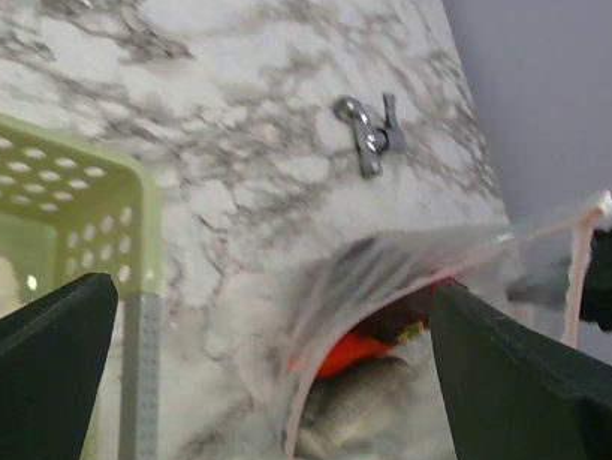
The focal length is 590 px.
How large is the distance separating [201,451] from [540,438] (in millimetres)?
313

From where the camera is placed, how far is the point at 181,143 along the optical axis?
420 mm

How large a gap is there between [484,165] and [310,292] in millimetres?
471

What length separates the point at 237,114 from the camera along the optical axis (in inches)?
18.66

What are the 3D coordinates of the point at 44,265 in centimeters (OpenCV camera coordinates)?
(-14.3, 2.0, 31.4)

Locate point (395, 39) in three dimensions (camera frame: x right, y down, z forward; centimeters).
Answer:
(11.4, -24.3, 74.8)

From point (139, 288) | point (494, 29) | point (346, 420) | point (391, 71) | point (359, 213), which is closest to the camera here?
point (139, 288)

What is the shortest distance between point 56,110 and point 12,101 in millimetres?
26

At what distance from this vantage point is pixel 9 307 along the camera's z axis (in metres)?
0.257

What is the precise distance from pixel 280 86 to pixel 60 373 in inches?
17.52

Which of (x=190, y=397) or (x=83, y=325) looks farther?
(x=190, y=397)

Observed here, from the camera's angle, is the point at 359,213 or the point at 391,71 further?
the point at 391,71

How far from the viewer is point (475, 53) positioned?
91.7 centimetres

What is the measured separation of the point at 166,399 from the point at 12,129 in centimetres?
18.7

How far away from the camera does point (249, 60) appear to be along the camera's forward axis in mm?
506

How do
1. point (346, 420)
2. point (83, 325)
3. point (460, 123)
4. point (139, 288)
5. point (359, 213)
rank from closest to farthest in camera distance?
point (83, 325), point (139, 288), point (346, 420), point (359, 213), point (460, 123)

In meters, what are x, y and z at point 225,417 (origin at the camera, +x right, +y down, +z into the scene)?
(-0.053, 0.122, 0.381)

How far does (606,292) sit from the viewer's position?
39.2 cm

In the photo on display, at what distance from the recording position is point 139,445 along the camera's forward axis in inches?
9.49

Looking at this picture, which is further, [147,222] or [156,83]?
[156,83]

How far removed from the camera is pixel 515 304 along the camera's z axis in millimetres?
392

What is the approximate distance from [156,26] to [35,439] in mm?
386

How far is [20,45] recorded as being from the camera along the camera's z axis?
1.127 ft
